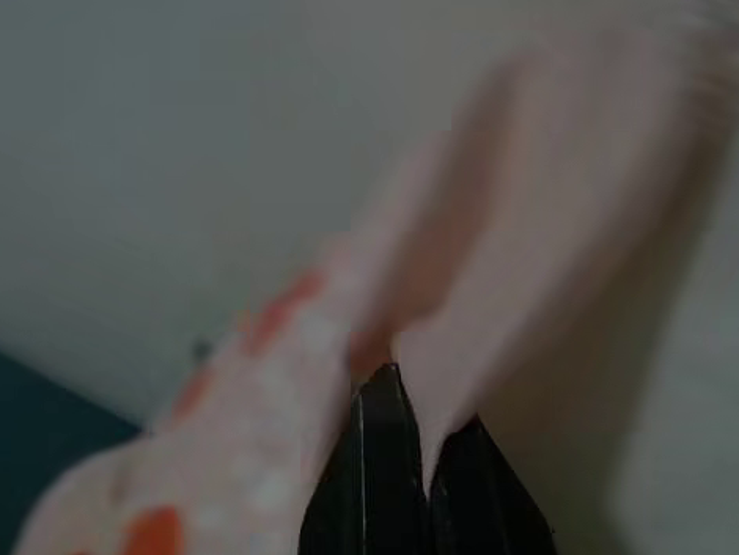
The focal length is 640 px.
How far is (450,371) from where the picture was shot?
93 millimetres

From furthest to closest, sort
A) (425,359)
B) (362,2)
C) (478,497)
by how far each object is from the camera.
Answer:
(362,2) → (425,359) → (478,497)

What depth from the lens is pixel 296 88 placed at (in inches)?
33.87

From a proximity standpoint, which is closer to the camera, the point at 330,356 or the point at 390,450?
the point at 390,450

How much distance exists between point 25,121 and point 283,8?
40.4 centimetres

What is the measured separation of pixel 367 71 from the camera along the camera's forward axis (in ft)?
2.796

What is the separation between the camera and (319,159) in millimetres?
899

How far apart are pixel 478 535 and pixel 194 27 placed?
0.872 metres

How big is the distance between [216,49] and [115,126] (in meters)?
0.185

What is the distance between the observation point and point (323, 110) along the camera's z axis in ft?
2.855

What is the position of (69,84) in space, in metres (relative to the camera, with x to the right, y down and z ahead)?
(-0.407, -0.262, 0.870)

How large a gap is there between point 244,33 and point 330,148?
18.3cm

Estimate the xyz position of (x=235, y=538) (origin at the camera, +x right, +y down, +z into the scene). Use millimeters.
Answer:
(-26, 50, 120)

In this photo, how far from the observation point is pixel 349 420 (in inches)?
3.31

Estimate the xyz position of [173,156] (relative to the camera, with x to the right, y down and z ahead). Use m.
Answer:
(-0.277, -0.171, 0.911)

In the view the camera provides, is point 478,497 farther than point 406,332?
No

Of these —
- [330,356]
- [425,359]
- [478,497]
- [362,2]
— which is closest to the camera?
[478,497]

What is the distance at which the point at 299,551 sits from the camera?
0.072 m

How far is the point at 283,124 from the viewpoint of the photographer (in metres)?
0.880

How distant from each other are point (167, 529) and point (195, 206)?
0.853 meters

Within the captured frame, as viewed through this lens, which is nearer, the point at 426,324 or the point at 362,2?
the point at 426,324

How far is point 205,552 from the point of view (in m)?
0.125

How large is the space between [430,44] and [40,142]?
1.860ft
